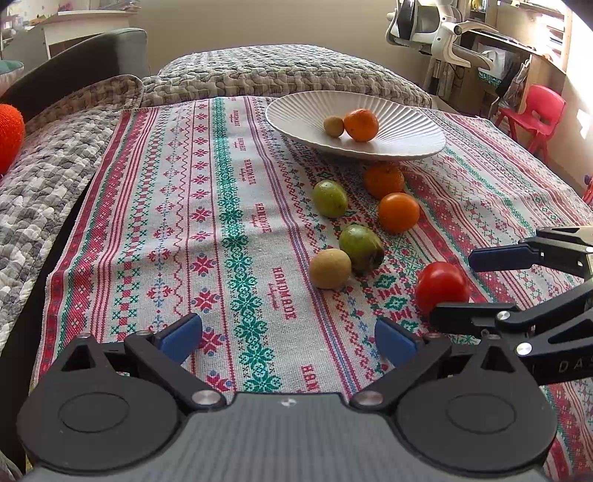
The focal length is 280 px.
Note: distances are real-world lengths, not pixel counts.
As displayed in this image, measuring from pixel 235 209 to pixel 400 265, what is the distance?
13.6 cm

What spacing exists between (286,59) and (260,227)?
17.20 inches

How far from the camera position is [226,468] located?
3.8cm

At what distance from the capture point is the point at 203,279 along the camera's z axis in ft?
0.580

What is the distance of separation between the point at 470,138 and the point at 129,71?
2.129ft

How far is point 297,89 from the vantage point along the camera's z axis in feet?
1.379

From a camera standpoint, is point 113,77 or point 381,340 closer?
point 381,340

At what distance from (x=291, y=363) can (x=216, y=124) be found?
311mm

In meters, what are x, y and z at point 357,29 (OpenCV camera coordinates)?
(0.503, -1.628, 1.470)

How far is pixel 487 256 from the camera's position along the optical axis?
16.1 cm

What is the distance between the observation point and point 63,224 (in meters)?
0.206

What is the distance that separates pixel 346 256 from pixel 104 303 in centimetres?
16.6

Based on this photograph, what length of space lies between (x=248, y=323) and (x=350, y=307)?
0.202 feet

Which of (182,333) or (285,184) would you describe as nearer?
(182,333)

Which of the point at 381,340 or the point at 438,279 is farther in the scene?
the point at 438,279

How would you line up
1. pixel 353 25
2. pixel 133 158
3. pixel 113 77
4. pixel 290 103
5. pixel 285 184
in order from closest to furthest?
1. pixel 285 184
2. pixel 133 158
3. pixel 290 103
4. pixel 113 77
5. pixel 353 25

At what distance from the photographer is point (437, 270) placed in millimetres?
152

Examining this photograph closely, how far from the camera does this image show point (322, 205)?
210 millimetres

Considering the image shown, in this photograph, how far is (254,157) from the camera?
27.2 centimetres

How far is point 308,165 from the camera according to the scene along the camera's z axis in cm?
27.1

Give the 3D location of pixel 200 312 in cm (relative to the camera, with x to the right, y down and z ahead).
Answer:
(-5.3, 3.6, 15.9)

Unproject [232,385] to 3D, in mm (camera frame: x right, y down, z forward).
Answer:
(-28, 68, 129)

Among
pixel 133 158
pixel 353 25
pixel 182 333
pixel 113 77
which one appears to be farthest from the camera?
pixel 353 25
